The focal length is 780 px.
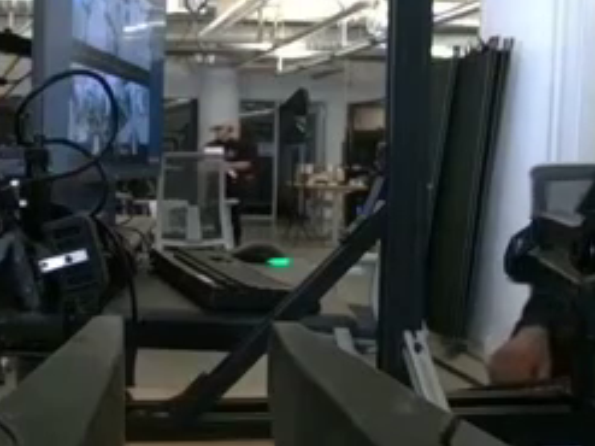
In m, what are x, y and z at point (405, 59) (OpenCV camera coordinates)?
(0.068, -0.108, 0.538)

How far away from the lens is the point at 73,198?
1.863ft

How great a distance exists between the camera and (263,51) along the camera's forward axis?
4398 mm

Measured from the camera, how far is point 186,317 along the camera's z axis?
79.3 cm

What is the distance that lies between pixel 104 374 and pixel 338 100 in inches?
173.55

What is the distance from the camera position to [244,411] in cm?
64.6

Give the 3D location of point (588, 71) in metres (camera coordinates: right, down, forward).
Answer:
(1.041, -0.560, 3.147)

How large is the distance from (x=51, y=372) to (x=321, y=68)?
445.5 centimetres

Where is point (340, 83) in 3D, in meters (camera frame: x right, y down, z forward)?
(0.216, -0.773, 4.452)

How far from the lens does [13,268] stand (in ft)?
1.728

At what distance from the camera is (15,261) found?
20.72 inches

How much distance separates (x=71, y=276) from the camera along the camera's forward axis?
54.8cm

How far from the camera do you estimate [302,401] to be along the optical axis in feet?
0.299

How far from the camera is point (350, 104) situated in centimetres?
443.5

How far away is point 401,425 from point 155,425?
1.838 feet
